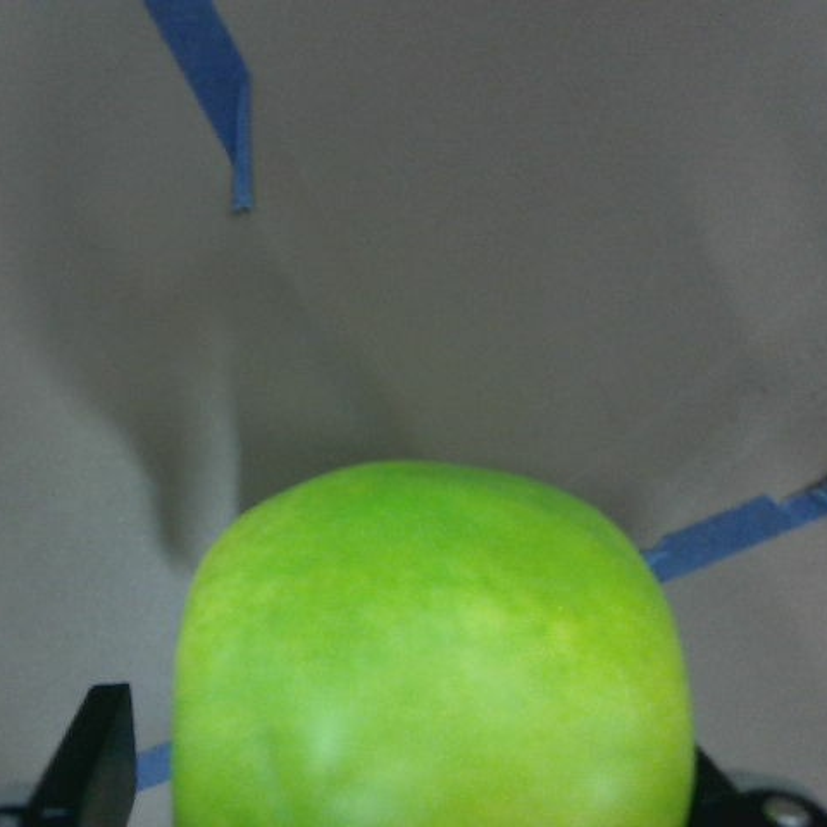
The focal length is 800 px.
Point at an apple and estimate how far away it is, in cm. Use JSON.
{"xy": [431, 655], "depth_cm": 12.7}
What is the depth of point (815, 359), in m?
0.14
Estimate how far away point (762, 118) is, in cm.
13.0
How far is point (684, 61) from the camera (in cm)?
12.8
